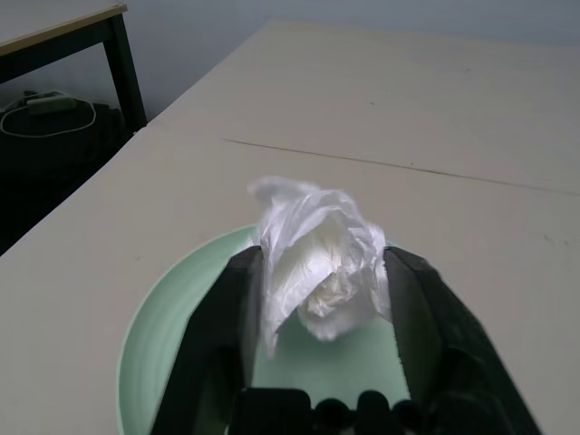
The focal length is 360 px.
**Question:** How far does the camera sit from the crumpled white tissue at pixel (317, 246), in cm? A rough figure will do.
**Answer:** 12 cm

**Question:** what is distance of pixel (416, 263) to the camera
Report lengths in cm. A rough figure will do.
**Answer:** 10 cm

**Question:** Is pixel (520, 146) located more distant from the camera compared to pixel (372, 366)?
**Answer:** Yes

**Question:** What is the distance between the camera and pixel (117, 156), in cm? A rough figure will do.
**Answer:** 39 cm

**Question:** What depth does the camera see pixel (419, 54) at, in cm? A rough figure will do.
**Answer:** 68 cm

